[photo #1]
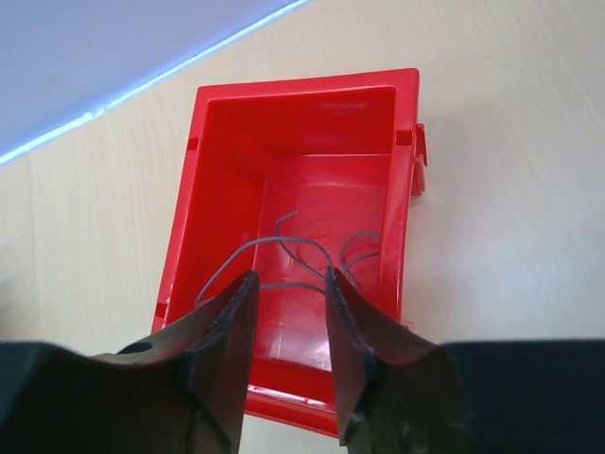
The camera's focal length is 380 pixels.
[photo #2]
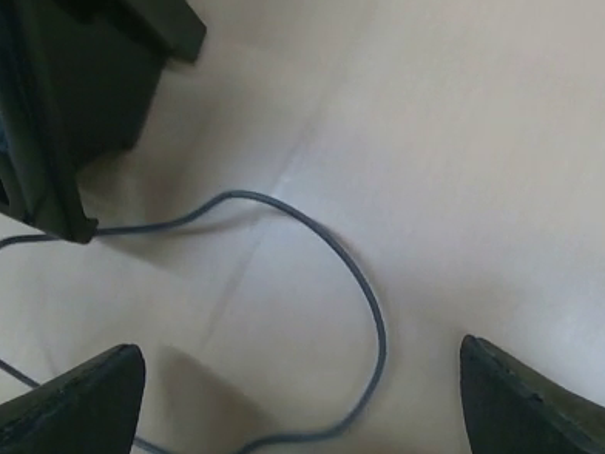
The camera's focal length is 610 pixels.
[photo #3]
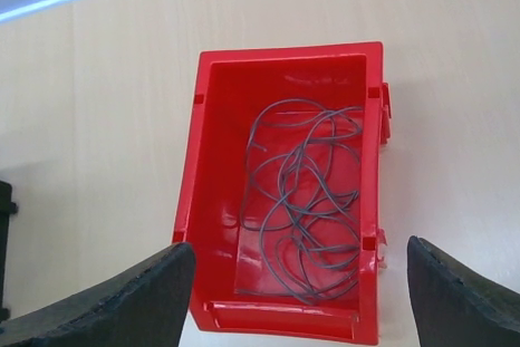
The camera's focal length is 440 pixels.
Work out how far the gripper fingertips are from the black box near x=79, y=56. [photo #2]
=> Around 8.1 centimetres, I'd say.
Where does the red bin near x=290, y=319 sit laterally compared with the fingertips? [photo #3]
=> 0.9 centimetres left to line up with the red bin near x=290, y=319.
